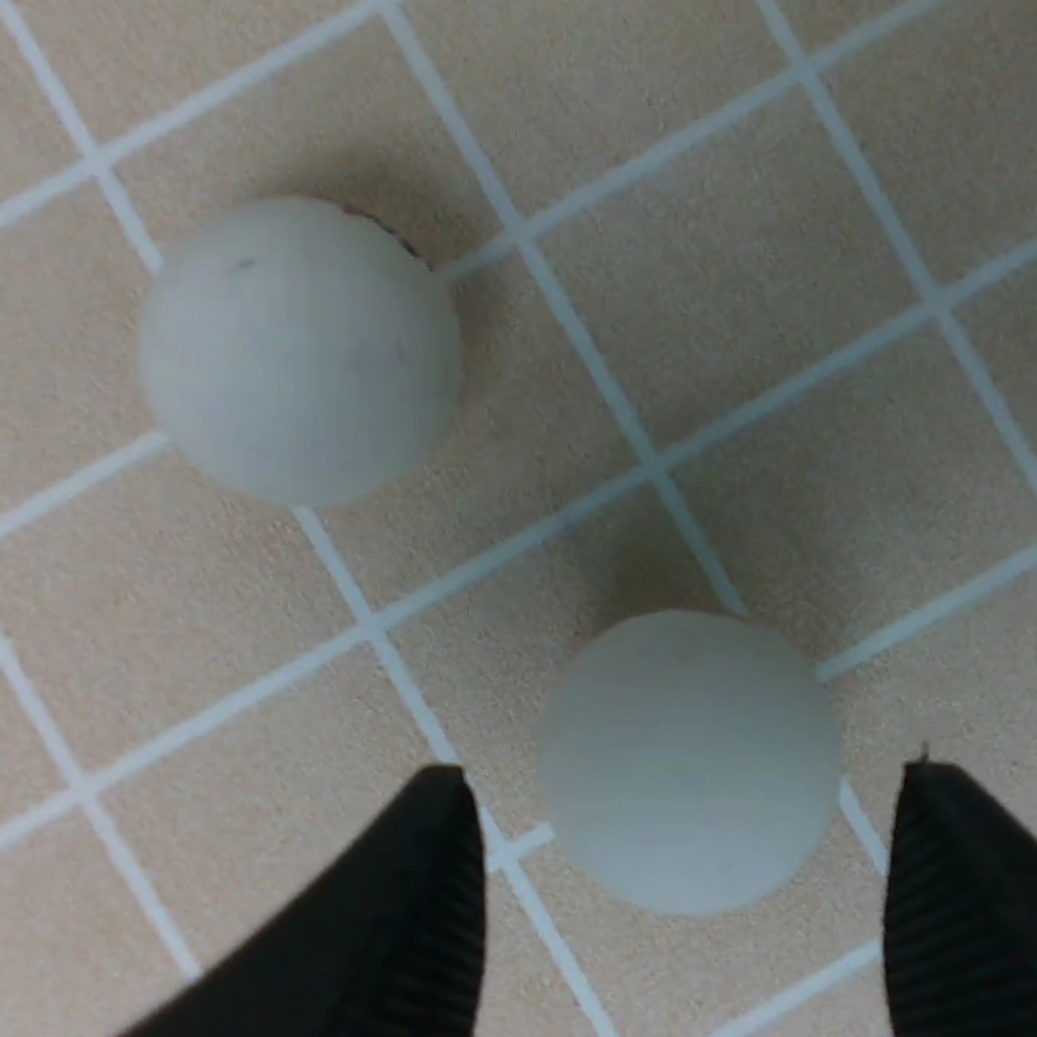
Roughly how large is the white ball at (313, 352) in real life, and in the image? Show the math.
Actual size ≈ 3.8 cm
Endpoints: (142, 343), (459, 360)
Size in the image = √((459 − 142)² + (360 − 343)²) = 317 px
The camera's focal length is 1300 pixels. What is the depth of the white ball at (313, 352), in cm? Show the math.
Distance = focal length × actual size / size in the image = 1300 × 3.8 / 317 = 15.6 cm
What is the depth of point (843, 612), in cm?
19.2
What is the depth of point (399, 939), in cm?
8.5
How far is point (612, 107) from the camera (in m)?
0.191
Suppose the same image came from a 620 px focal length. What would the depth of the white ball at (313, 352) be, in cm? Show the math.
Distance = focal length × actual size / size in the image = 620 × 3.8 / 317 = 7.4 cm
